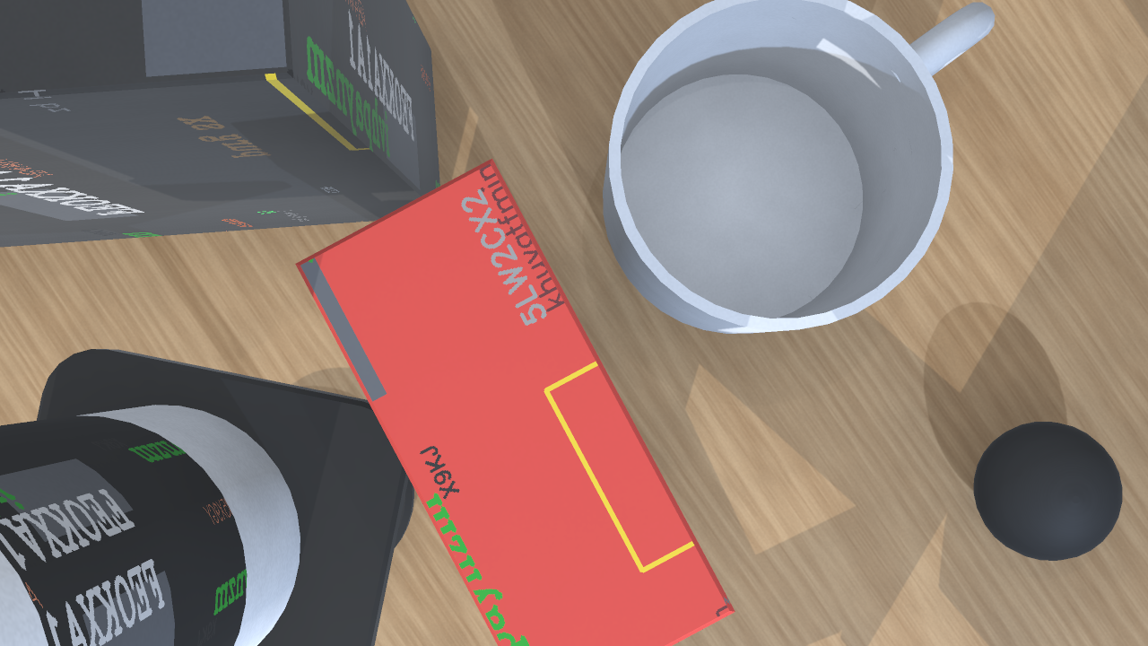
**Which is the more distant of the box near (511, 424) and the mug near (781, 161)? Use a full sentence.**
Between the box near (511, 424) and the mug near (781, 161), the one lying at greater depth is the mug.

**Which is the more distant of the point at (910, 125) and the point at (892, 16)? Use a full sentence.**
Between the point at (910, 125) and the point at (892, 16), the one lying at greater depth is the point at (892, 16).

**Which is the more distant of the point at (923, 263) and the point at (404, 109)? Use a full sentence.**
Between the point at (923, 263) and the point at (404, 109), the one lying at greater depth is the point at (923, 263).

